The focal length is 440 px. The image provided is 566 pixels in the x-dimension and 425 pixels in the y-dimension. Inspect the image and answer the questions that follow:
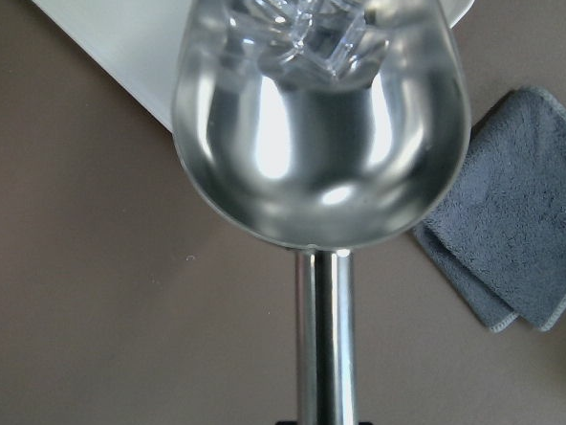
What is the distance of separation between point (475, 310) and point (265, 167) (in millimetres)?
224

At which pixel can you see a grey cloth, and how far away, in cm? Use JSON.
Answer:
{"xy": [519, 207], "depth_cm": 29.2}

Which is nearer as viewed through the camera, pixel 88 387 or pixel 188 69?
pixel 188 69

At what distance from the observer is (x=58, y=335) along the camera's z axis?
295 mm

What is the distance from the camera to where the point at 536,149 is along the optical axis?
0.290m

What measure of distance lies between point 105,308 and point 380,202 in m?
0.225

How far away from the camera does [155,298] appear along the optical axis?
0.970 ft

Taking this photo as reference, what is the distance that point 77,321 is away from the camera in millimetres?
295

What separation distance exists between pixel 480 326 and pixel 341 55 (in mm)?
236

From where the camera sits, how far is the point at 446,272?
29.6cm

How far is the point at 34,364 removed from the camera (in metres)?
0.295

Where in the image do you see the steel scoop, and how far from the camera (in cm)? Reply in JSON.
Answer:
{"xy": [318, 129], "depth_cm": 14.1}

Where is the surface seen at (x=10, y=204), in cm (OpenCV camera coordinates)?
(-17.8, -0.5, 29.0)

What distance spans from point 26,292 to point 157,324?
0.088 metres

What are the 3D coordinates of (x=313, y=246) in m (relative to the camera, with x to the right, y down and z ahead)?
(0.008, 0.009, 0.118)

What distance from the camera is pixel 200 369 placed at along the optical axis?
29.9 cm

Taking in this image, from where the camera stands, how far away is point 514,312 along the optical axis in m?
0.299
